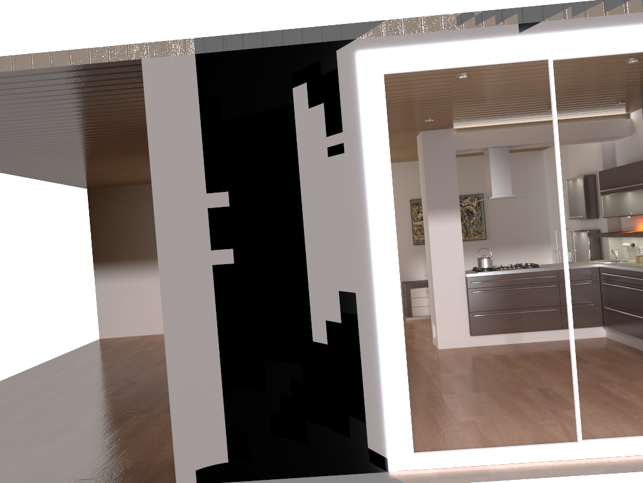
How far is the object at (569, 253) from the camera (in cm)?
712.9
